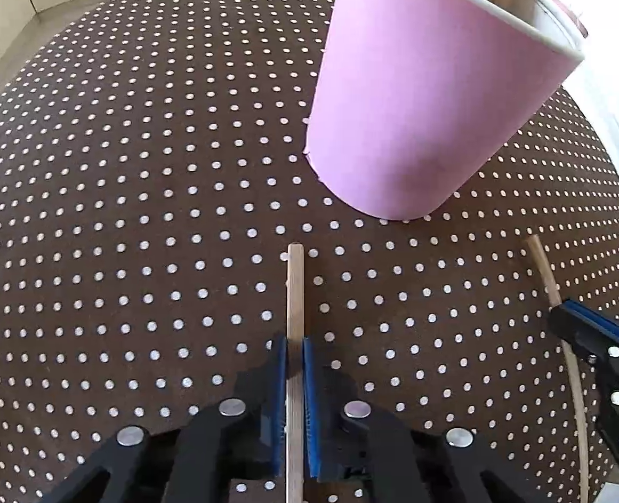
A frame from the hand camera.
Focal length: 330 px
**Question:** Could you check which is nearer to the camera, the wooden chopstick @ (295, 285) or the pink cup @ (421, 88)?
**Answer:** It looks like the pink cup is nearer.

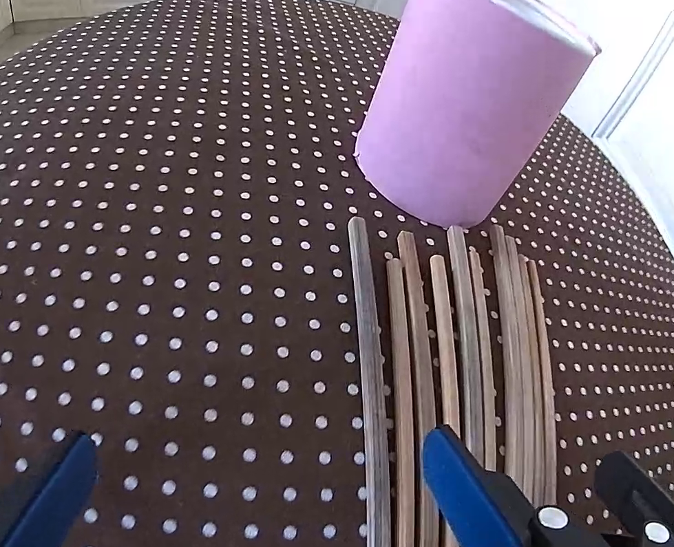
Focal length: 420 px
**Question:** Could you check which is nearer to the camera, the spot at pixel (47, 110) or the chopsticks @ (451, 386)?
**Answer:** It looks like the chopsticks @ (451, 386) is nearer.

